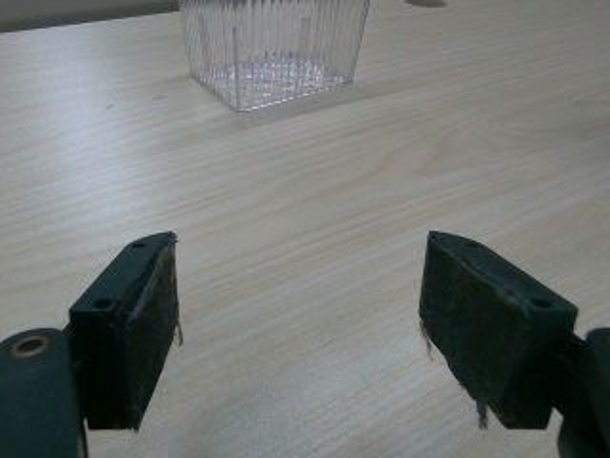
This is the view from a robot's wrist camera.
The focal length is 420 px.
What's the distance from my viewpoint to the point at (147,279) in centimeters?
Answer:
7.7
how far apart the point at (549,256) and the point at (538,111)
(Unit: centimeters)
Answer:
15.0
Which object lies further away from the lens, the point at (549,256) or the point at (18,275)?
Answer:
point at (549,256)
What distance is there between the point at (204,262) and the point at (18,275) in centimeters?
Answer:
7.2
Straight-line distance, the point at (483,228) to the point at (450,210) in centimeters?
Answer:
1.6
